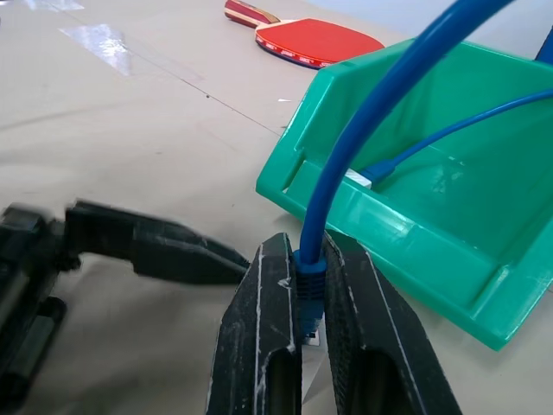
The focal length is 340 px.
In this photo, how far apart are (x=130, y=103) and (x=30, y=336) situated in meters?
0.205

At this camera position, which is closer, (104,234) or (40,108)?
(104,234)

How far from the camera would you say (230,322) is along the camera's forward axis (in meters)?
0.065

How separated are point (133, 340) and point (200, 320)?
2.7 centimetres

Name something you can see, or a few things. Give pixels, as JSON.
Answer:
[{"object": "blue cable", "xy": [346, 165]}]

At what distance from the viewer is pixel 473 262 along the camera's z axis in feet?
0.421

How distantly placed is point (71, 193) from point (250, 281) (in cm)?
16.5

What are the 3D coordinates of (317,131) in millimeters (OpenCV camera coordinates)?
(22, -37, 168)

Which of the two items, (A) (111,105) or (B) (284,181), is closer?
(B) (284,181)

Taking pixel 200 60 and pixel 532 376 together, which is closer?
pixel 532 376

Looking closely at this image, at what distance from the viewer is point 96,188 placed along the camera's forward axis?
0.198 metres

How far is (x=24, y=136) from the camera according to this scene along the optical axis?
230mm

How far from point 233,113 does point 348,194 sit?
159mm

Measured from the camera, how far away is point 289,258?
7.9 cm

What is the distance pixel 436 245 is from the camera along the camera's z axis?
13.4 centimetres

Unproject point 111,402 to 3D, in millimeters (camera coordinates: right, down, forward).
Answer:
(-56, 68, 118)

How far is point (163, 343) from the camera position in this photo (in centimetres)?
13.5

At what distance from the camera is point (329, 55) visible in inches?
14.72
